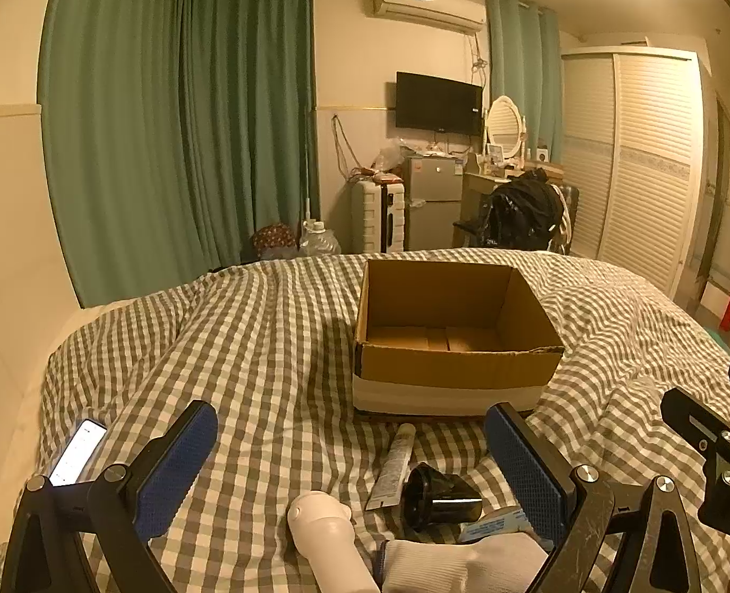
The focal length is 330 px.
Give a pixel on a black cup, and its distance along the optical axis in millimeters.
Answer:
[440, 497], 215 millimeters

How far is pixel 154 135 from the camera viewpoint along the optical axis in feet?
4.182

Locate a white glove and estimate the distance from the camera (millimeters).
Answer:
(469, 574), 140 millimeters

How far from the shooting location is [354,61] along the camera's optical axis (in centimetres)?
191.7

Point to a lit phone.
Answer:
(79,450)

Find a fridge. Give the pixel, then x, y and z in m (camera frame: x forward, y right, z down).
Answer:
[434,203], at (2.112, 0.471, -0.631)

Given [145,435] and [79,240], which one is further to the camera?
[79,240]

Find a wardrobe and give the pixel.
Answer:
(638, 160)

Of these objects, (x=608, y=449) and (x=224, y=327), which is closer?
(x=608, y=449)

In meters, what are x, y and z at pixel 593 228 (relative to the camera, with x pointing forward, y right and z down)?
(2.361, 2.047, -0.629)

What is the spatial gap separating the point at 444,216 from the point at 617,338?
1901mm

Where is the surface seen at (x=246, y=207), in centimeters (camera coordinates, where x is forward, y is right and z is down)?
(224.1, -87.0, -66.7)

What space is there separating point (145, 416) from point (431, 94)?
2566 millimetres

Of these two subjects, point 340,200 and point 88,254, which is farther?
point 340,200

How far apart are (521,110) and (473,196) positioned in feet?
3.398

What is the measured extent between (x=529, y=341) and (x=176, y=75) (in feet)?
7.926

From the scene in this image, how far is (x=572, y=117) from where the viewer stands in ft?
7.438

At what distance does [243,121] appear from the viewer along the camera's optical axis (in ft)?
6.421

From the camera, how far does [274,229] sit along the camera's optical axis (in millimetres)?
2257

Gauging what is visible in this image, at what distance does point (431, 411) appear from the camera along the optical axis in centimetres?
32.8

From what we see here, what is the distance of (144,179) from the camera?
116.7cm

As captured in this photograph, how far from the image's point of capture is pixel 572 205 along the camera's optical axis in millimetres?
2347

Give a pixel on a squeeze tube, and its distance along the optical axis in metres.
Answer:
(394, 466), 0.280 metres
